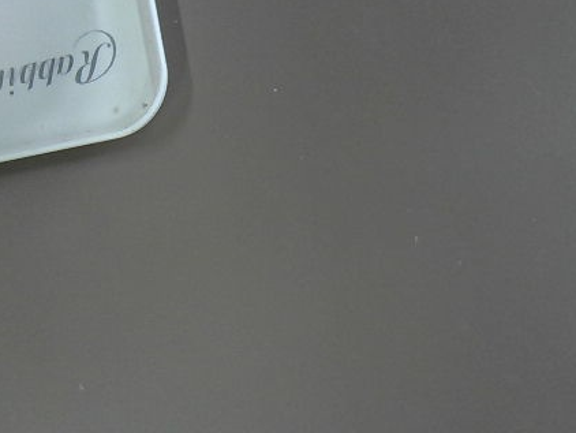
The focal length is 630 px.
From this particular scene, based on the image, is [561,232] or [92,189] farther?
[92,189]

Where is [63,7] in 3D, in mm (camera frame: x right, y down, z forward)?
(-125, -117, 361)

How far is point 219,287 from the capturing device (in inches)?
14.14

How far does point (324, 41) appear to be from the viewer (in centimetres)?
34.7

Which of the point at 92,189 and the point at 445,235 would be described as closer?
the point at 445,235

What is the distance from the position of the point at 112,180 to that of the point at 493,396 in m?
0.24

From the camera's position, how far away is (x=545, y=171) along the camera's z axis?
33.5 centimetres

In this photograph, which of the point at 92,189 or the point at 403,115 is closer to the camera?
the point at 403,115

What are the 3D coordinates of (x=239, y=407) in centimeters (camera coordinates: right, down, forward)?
(-2.8, 10.9, 36.0)

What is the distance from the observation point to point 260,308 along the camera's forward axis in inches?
14.03

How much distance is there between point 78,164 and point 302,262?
0.460 feet

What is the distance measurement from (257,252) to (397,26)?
144 mm

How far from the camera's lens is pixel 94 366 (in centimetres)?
37.0

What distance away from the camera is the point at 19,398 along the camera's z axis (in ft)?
1.24

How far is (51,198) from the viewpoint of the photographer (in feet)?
1.21

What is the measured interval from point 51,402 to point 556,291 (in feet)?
0.97

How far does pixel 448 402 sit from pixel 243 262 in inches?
5.39

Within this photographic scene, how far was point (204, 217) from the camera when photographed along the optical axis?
14.13 inches

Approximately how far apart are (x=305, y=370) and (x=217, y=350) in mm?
51

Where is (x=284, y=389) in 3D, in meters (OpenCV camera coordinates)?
(-0.002, 0.098, 0.356)

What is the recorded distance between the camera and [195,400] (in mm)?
363
